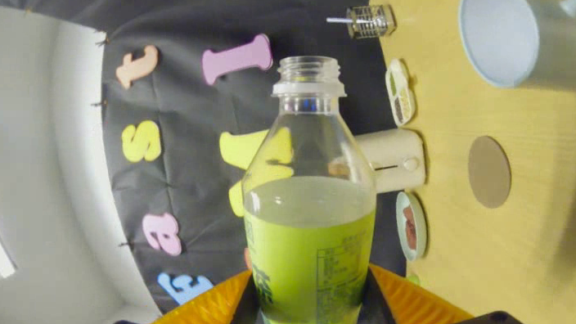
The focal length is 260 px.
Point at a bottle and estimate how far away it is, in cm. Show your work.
Pixel: (309, 190)
Edge pixels: (245, 211), (374, 211)
Span in the image = 374 - 245 = 129 px
True span ≈ 5.2 cm
Distance from the camera = focal length × true span / span in the image = 260 × 5.2 / 129 = 10.5 cm
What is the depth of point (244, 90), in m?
0.879
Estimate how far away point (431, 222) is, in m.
0.599
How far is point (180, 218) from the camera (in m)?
1.007
